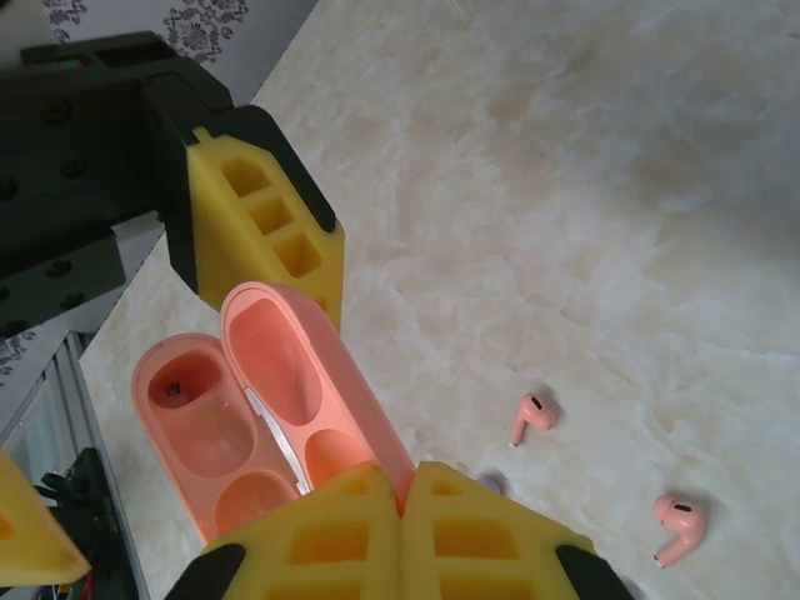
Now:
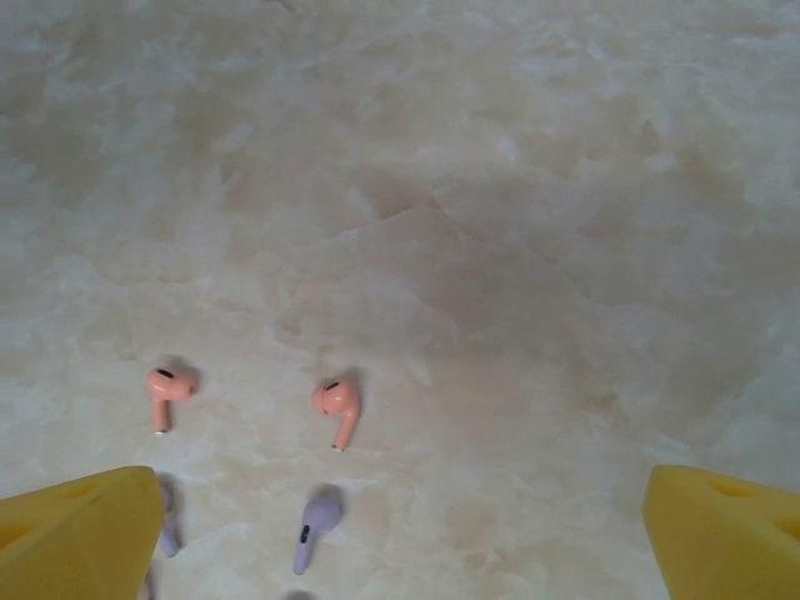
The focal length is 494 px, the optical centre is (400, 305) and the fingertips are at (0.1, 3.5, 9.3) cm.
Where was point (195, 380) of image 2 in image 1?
[556, 418]
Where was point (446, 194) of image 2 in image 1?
out of view
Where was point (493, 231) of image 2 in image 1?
out of view
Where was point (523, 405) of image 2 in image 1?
out of view
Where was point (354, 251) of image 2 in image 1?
[774, 379]
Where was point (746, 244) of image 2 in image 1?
out of view
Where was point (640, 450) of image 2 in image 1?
out of view
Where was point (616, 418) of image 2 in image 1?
out of view
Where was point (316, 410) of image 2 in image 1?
[654, 515]
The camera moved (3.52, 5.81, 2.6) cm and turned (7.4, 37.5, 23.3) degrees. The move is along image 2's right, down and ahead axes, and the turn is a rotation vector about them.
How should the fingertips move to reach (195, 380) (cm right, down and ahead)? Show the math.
Match in image 1: (556, 418)
Lens distortion: small
Without the rotation = (556, 418) rotated by (-7.4, -37.5, -23.3) degrees = (277, 480)
Disparity in y = 480 − 380 = 100 px
Pixels from centre = 480 − 305 = 175 px
Depth = (focal length × move down − pixels from centre × move ahead) / disparity = (494 × 5.81 − 175 × 2.6) / 100 = (2870.14 − 455) / 100 = 2415.14 / 100 = 24.2 cm
Right of the camera = (x − centre x) × depth / focal length = (195 − 400) × 24.2 / 494 = -10.0 cm
Down from the camera = (y − centre y) × depth / focal length = (380 − 305) × 24.2 / 494 = 3.7 cm
Offset = (right, down, depth) − fingertips = (-10.0, 3.7, 24.2) − (0.1, 3.5, 9.3) = (-10.1, 0.2, 14.9) cm
Between the fingers? no
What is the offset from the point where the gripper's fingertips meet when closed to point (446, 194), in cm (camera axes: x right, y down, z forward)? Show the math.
Match in image 1: out of view, so can't triangulate
Depth ≈ 26.3 cm
Right of the camera = (x − centre x) × depth / focal length = (446 − 400) × 26.3 / 494 = 2.4 cm
Down from the camera = (y − centre y) × depth / focal length = (194 − 305) × 26.3 / 494 = -5.9 cm
Offset = (right, down, depth) − fingertips = (2.4, -5.9, 26.3) − (0.1, 3.5, 9.3) = (2.3, -9.4, 17.0) cm
Between the fingers? no
